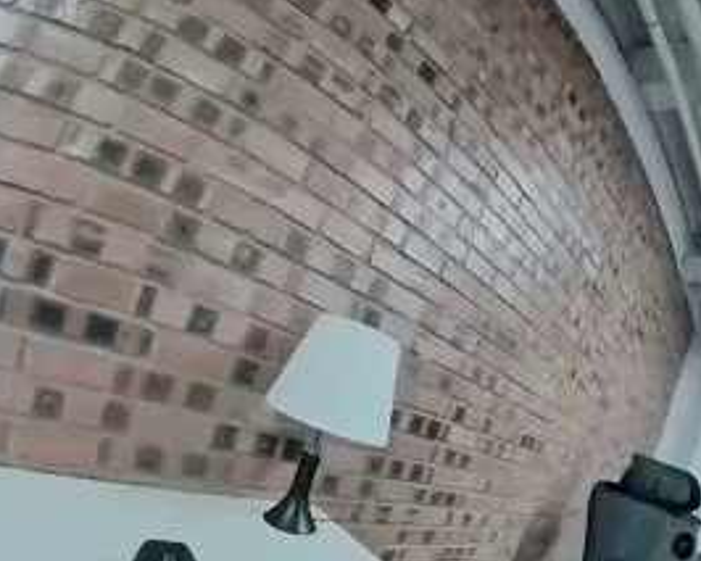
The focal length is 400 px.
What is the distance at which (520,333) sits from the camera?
111.8 centimetres

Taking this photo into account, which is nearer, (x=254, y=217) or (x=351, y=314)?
(x=254, y=217)

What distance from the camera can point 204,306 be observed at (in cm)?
65.5

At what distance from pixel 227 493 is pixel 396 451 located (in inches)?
15.96

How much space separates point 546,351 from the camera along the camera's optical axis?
1.210 m

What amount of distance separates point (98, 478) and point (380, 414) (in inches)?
18.37

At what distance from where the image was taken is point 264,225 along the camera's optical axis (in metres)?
0.718

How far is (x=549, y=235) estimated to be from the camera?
1193mm

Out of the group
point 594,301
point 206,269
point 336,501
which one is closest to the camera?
point 206,269

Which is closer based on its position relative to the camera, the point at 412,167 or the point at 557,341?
the point at 412,167

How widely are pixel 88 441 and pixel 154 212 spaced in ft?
1.182

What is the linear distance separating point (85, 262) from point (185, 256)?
14.8 cm

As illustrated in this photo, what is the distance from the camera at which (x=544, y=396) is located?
121.2 centimetres

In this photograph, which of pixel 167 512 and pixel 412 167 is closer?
pixel 167 512

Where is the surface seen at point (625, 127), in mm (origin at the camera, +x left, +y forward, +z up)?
(-1081, 1518, 722)

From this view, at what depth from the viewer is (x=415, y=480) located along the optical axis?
2.920ft

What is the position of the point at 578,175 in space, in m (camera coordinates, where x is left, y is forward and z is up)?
(-0.738, 1.291, 0.402)

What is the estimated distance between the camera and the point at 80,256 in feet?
1.842

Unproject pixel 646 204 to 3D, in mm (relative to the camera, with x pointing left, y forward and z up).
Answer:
(-1339, 1675, 463)

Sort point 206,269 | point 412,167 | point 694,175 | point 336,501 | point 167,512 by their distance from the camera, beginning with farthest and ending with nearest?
point 694,175, point 412,167, point 336,501, point 206,269, point 167,512

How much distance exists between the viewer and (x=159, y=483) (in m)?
0.583

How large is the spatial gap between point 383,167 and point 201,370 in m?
0.525

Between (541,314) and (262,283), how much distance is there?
87.9 cm
